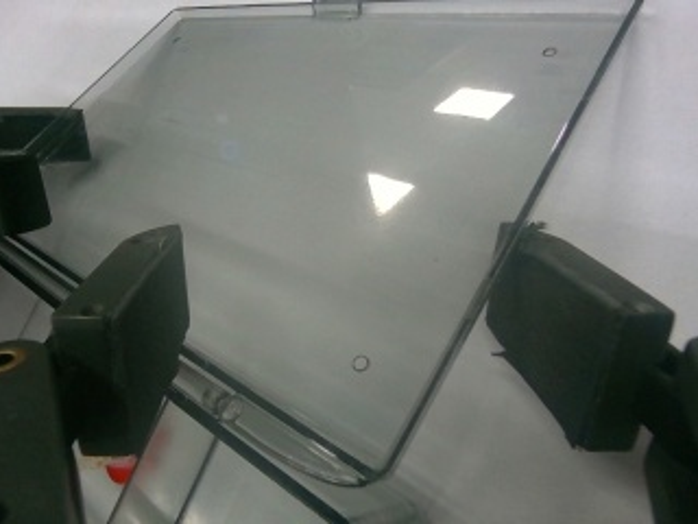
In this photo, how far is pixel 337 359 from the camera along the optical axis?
0.127 metres

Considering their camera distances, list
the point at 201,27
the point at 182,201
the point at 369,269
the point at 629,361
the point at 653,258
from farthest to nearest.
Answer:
the point at 201,27 → the point at 182,201 → the point at 369,269 → the point at 653,258 → the point at 629,361

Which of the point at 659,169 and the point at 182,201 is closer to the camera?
the point at 659,169

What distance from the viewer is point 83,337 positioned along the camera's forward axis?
0.060 m

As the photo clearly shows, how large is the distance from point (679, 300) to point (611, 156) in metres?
0.035

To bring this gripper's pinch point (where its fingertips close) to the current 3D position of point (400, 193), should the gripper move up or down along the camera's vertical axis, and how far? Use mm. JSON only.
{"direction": "up", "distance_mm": 26}

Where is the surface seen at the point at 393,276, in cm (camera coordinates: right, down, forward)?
(1.2, 0.4, 12.8)

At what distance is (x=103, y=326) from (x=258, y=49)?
0.500 ft

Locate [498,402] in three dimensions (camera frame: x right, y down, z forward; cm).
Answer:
(3.2, 3.1, 10.7)

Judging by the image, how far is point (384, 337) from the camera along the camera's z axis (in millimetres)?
123

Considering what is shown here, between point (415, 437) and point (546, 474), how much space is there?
0.028 m

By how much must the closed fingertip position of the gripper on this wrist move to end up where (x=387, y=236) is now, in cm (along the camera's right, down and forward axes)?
(1.2, -1.3, 1.9)

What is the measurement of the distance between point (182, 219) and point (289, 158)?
4.7cm

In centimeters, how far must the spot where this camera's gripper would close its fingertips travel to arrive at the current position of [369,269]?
2.0

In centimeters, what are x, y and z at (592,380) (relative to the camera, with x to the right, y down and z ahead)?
(3.4, 1.7, 7.0)

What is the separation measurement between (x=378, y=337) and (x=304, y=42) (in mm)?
113

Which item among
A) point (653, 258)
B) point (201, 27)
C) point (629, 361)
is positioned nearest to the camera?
point (629, 361)

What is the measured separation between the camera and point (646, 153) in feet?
0.364

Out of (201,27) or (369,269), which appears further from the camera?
(201,27)

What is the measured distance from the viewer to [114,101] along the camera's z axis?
0.218m

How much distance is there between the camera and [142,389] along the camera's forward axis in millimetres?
69

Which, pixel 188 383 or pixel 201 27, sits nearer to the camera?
pixel 188 383

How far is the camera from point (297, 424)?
0.412 ft

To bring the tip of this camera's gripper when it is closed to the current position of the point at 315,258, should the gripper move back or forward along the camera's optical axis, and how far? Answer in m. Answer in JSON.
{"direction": "forward", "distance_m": 0.027}

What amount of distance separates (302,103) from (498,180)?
74mm

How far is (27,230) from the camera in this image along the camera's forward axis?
0.135 meters

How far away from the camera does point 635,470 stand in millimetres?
94
